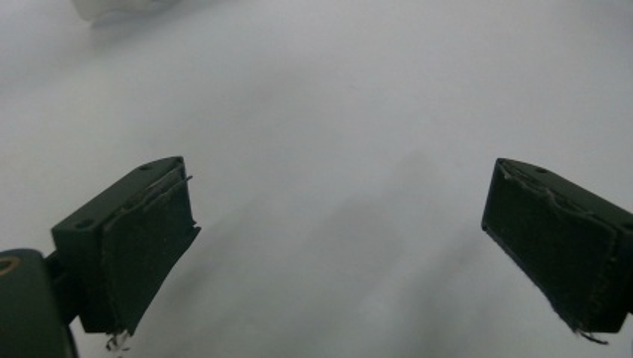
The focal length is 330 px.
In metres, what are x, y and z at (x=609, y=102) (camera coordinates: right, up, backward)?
(0.145, 0.038, -0.159)

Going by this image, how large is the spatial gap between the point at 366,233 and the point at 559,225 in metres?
0.062

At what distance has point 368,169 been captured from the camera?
132mm

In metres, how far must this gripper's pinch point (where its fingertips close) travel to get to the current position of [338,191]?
0.016

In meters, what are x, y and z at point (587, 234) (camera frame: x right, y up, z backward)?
(0.053, -0.011, -0.063)

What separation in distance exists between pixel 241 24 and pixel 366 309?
0.472ft

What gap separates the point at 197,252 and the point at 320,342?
51mm

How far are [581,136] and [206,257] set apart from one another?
0.560ft

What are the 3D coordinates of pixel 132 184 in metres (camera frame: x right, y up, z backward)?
(-0.042, -0.001, -0.073)

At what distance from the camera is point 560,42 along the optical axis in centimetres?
17.5

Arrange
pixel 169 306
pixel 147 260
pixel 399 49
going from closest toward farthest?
pixel 147 260 → pixel 169 306 → pixel 399 49

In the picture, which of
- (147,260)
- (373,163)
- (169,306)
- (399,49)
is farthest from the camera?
(399,49)

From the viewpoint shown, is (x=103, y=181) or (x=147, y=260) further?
(x=103, y=181)

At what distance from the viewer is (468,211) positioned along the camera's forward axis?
128 mm

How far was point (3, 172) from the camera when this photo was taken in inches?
4.68

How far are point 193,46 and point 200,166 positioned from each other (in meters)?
0.065

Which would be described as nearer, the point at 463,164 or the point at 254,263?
the point at 254,263

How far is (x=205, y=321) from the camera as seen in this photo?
10.3 cm

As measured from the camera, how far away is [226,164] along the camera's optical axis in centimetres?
12.8

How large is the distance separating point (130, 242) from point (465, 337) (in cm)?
10.6

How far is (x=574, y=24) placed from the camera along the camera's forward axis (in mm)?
182

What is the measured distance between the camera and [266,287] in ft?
0.359

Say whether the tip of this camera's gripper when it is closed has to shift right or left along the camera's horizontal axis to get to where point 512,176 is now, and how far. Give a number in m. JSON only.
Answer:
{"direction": "right", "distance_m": 0.040}

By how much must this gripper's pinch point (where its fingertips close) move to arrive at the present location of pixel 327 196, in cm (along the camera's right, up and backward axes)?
(-0.6, -0.5, -1.4)

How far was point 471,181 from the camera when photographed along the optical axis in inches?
5.27

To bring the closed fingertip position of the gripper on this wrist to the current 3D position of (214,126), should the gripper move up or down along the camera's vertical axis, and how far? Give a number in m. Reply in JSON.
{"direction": "up", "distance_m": 0.024}

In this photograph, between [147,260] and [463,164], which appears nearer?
[147,260]
